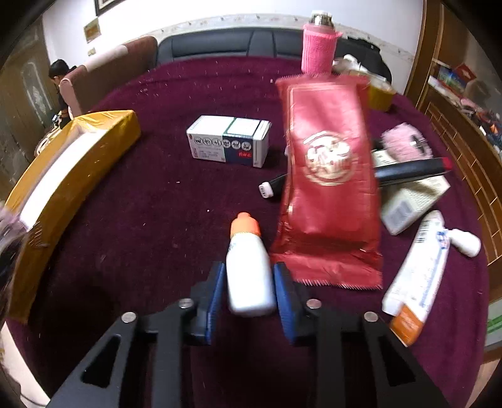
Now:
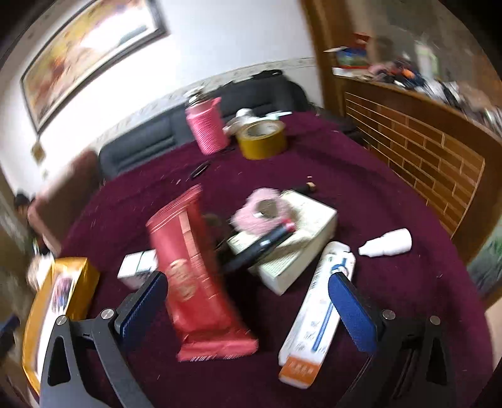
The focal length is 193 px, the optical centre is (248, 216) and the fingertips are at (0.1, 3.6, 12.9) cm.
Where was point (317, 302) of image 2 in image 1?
[428, 257]
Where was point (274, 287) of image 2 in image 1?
[390, 222]
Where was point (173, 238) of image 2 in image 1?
[325, 109]
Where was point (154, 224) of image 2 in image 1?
[292, 85]
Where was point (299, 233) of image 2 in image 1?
[436, 182]
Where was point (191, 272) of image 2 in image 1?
[351, 154]
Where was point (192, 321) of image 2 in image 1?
[322, 218]
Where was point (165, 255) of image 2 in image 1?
[309, 122]
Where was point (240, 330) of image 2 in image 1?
[370, 252]
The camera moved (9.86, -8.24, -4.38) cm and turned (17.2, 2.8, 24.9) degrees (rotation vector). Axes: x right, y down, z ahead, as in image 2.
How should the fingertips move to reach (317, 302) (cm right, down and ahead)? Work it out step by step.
Same point in image 1: (428, 257)
Lens distortion: too large to triangulate
Depth ≈ 16.2 cm
Right of the camera ≈ 6.6 cm
Down from the camera ≈ 8.1 cm
From the fingertips = (right, down, depth) - fingertips = (6.6, 8.1, 16.2) - (0.1, 3.6, 12.9) = (6.5, 4.5, 3.3) cm
Is that point where the fingertips would close? no
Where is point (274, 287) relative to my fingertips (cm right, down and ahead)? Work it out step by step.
Same point in image 1: (390, 222)
Lens distortion: too large to triangulate
Depth ≈ 18.4 cm
Right of the camera ≈ 2.6 cm
Down from the camera ≈ 7.1 cm
From the fingertips = (right, down, depth) - fingertips = (2.6, 7.1, 18.4) - (0.1, 3.6, 12.9) = (2.5, 3.5, 5.5) cm
Is that point where the fingertips would close? no
